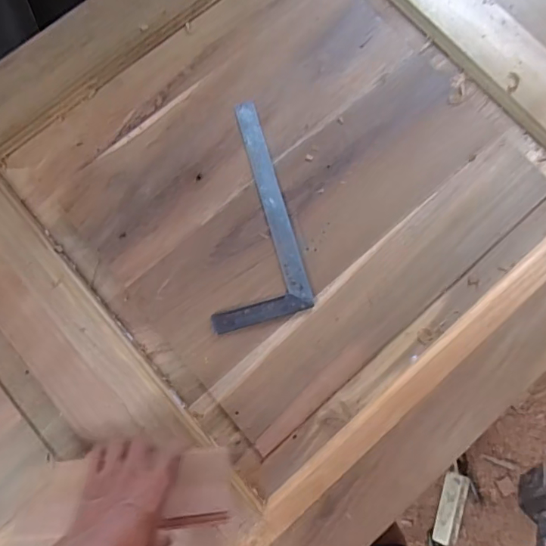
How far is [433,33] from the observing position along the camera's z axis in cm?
69.9

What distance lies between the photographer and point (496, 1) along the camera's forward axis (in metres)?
0.698

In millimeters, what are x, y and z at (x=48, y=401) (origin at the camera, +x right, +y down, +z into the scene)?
(-278, 160, 600)

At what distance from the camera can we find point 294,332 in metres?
0.613

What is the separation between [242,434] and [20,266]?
14.00 inches

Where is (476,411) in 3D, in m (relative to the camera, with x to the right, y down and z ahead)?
(0.247, 0.169, 0.587)

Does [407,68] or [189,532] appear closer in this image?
[189,532]

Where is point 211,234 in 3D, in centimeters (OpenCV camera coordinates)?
(-8.1, -5.0, 63.8)

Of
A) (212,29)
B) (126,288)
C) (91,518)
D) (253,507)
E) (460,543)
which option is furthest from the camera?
(460,543)

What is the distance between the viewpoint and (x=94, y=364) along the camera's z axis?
597mm

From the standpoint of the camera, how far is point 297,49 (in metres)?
0.689

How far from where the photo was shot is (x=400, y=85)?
680mm

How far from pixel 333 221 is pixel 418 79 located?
245 millimetres

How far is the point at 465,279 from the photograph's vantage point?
0.634m

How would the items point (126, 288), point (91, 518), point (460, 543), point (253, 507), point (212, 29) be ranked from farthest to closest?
point (460, 543) > point (212, 29) > point (126, 288) > point (253, 507) > point (91, 518)

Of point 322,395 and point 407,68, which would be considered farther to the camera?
point 407,68

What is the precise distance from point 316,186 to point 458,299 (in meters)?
0.238

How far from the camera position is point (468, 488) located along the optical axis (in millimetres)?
1175

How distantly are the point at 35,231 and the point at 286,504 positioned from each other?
1.528ft

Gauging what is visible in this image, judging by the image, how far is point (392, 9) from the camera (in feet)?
2.315

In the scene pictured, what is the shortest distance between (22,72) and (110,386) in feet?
1.492

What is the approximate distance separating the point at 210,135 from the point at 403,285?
0.329 m

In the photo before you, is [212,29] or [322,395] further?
[212,29]
